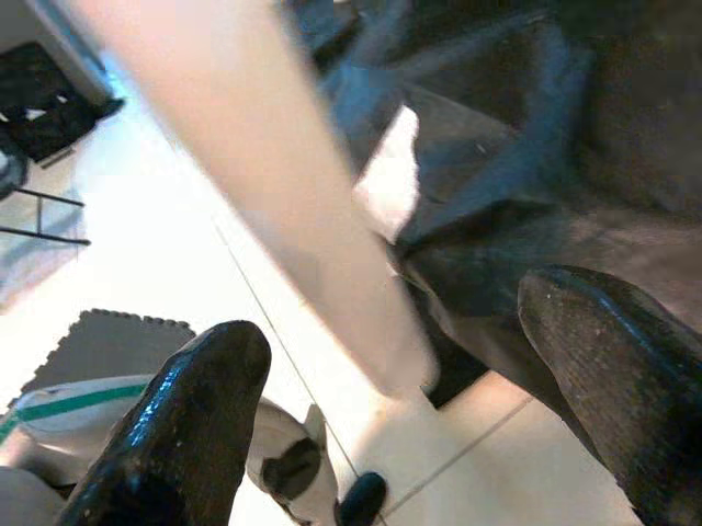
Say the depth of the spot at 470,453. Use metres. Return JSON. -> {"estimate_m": 0.744}
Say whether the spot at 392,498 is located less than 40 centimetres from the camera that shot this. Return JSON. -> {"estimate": false}
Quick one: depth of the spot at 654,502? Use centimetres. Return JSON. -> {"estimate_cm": 6.5}
